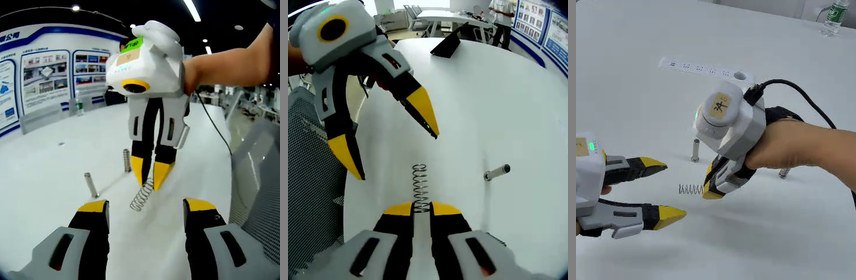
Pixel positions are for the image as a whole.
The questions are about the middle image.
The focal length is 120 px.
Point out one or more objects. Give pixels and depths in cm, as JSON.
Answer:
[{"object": "spring", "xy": [420, 186], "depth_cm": 17.1}]

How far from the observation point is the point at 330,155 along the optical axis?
0.184 meters

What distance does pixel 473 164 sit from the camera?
0.614ft

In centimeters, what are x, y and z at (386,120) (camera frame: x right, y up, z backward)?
(-8.0, 3.7, -22.7)

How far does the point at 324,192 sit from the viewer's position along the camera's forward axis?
0.155m

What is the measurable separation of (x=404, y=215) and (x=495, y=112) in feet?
0.833

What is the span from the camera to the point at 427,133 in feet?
0.697

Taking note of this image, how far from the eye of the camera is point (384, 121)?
0.226 m

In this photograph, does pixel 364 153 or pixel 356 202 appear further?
pixel 364 153

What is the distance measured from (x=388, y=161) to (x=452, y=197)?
117 mm

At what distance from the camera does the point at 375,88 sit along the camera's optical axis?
0.900 ft

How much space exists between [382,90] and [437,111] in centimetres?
14.6

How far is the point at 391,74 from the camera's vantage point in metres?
0.100

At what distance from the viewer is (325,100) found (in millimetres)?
86

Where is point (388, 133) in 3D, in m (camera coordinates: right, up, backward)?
(-0.072, 0.012, -0.215)

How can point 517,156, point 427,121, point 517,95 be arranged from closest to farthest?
1. point 427,121
2. point 517,156
3. point 517,95

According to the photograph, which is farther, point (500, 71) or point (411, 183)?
point (500, 71)

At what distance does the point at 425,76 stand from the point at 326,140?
0.275 m
